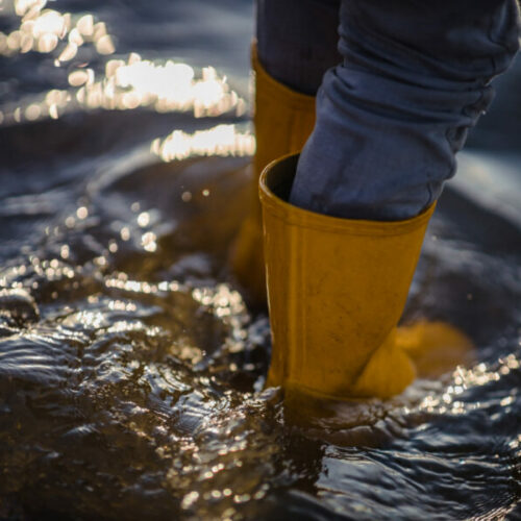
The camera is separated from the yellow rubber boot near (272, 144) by 95.6 cm.
